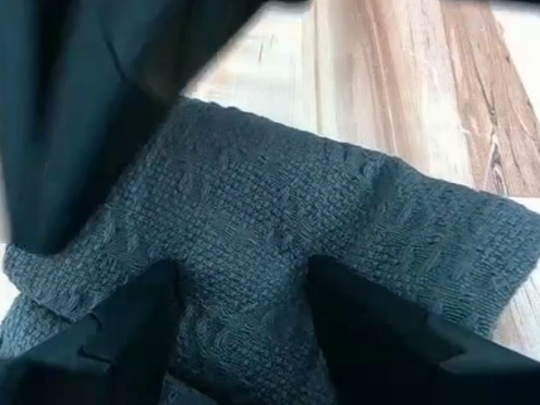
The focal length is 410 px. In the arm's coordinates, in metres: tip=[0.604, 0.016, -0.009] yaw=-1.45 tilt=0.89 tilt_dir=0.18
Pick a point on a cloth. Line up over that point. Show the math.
Cloth: pixel (309, 221)
Spot straight below the gripper: (248, 283)
Offset right in the image ≈ 0.015 m
Offset up in the image ≈ 0.010 m
Image right, in the arm's axes = (cos(yaw), sin(yaw)) = (cos(-1.45), sin(-1.45)) = (0.121, -0.993)
Image up, in the arm's axes = (-sin(yaw), cos(yaw)) = (0.993, 0.121)
Move = offset right * image right + offset up * image up = 0.015 * (0.121, -0.993) + 0.010 * (0.993, 0.121) = (0.012, -0.014) m
Goal = tip + move = (0.604, 0.016) + (0.012, -0.014) = (0.616, 0.002) m
Distance to move = sqrt(0.012^2 + (-0.014)^2) = 0.018 m
Lined up before moving (within 0.02 m)? 0.018 < 0.02, so yes
